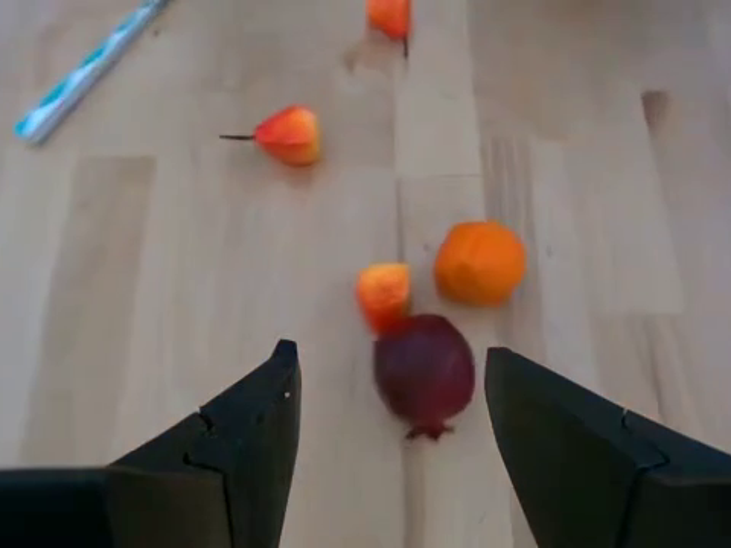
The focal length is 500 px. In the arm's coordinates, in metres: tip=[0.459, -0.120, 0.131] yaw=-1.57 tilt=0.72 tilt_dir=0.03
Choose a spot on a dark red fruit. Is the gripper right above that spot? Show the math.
Dark red fruit: at (425, 373)
Going straight down, the gripper lands at: (375, 421)
Error right in the picture ~ 0.019 m
Error up in the picture ~ 0.014 m
Picture right, in the arm's axes = (cos(yaw), sin(yaw)) = (cos(-1.57), sin(-1.57)) = (0.001, -1.000)
Picture up, in the arm's axes = (-sin(yaw), cos(yaw)) = (1.000, 0.001)
Move = error right * picture right + error up * picture up = 0.019 * (0.001, -1.000) + 0.014 * (1.000, 0.001) = (0.014, -0.019) m
Target = tip + move = (0.459, -0.120) + (0.014, -0.019) = (0.473, -0.139) m
Distance to move = sqrt(0.014**2 + (-0.019)**2) = 0.024 m
Lined up (within 0.02 m)? 0.024 >= 0.02, so no
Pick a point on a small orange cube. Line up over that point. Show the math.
Small orange cube: at (384, 289)
Going straight down, the gripper lands at: (375, 421)
Error right in the picture ~ 0.005 m
Error up in the picture ~ 0.056 m
Picture right, in the arm's axes = (cos(yaw), sin(yaw)) = (cos(-1.57), sin(-1.57)) = (0.001, -1.000)
Picture up, in the arm's axes = (-sin(yaw), cos(yaw)) = (1.000, 0.001)
Move = error right * picture right + error up * picture up = 0.005 * (0.001, -1.000) + 0.056 * (1.000, 0.001) = (0.056, -0.005) m
Target = tip + move = (0.459, -0.120) + (0.056, -0.005) = (0.515, -0.125) m
Distance to move = sqrt(0.056**2 + (-0.005)**2) = 0.056 m
Lined up to begin with (within 0.02 m)? 0.056 >= 0.02, so no
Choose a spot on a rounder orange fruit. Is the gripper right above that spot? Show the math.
Rounder orange fruit: at (478, 262)
Going straight down, the gripper lands at: (375, 421)
Error right in the picture ~ 0.046 m
Error up in the picture ~ 0.064 m
Picture right, in the arm's axes = (cos(yaw), sin(yaw)) = (cos(-1.57), sin(-1.57)) = (0.001, -1.000)
Picture up, in the arm's axes = (-sin(yaw), cos(yaw)) = (1.000, 0.001)
Move = error right * picture right + error up * picture up = 0.046 * (0.001, -1.000) + 0.064 * (1.000, 0.001) = (0.064, -0.046) m
Target = tip + move = (0.459, -0.120) + (0.064, -0.046) = (0.523, -0.166) m
Distance to move = sqrt(0.064**2 + (-0.046)**2) = 0.079 m
Lined up (within 0.02 m)? 0.079 >= 0.02, so no
